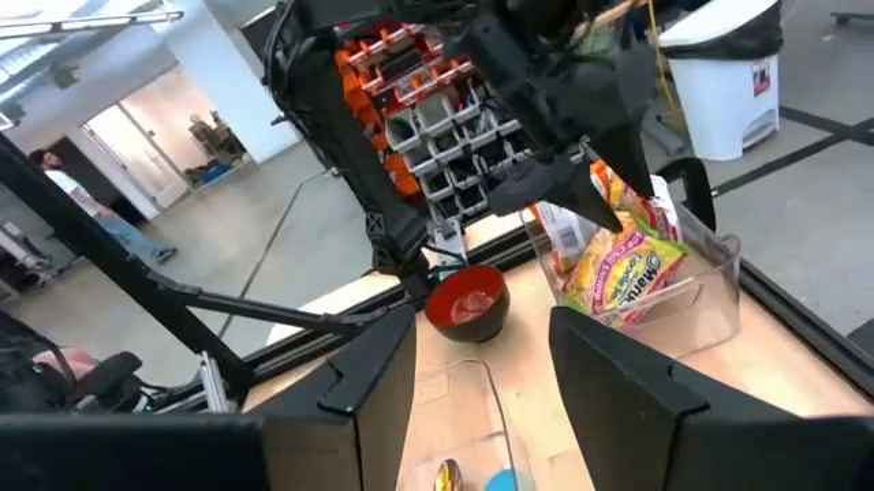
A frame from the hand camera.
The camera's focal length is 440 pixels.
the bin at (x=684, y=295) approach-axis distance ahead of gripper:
252 mm
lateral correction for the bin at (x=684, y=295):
Right
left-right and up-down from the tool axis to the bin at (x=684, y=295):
205 mm right, 119 mm down
